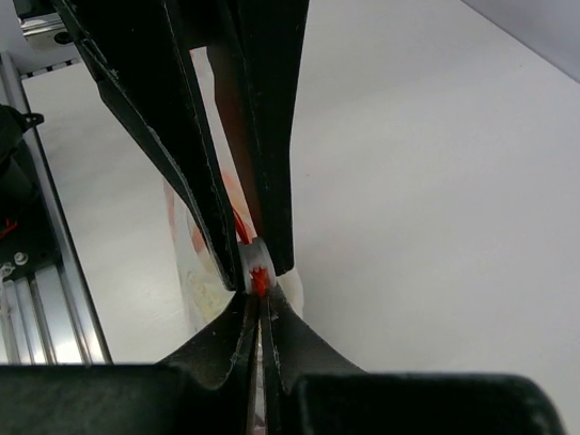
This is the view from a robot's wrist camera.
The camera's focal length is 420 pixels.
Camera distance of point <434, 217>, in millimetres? approx. 474 millimetres
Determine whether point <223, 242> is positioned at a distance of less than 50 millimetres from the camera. nope
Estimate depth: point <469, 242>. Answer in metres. approx. 0.457 metres
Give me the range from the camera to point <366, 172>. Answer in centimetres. approx. 50.8 centimetres
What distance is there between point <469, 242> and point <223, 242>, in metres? approx. 0.406 metres
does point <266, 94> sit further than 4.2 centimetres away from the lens yep
